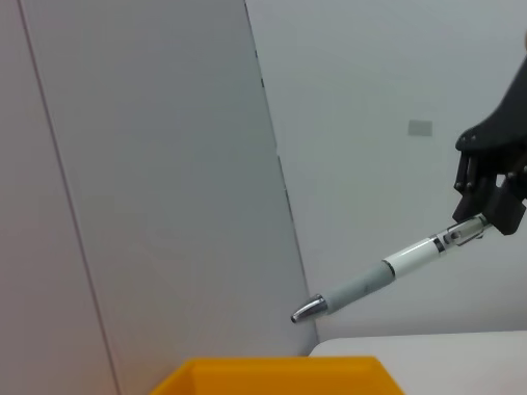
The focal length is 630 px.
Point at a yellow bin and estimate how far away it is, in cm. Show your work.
Location: (294, 374)
Edge pixels: (169, 376), (390, 376)
Span in pixels = 390 - 169 = 221 px
Physical span ~ 19.3 cm
Depth = focal length * physical span / span in pixels = 630 * 19.3 / 221 = 55.0 cm
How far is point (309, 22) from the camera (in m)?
0.84
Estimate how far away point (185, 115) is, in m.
0.67
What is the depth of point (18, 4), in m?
0.48
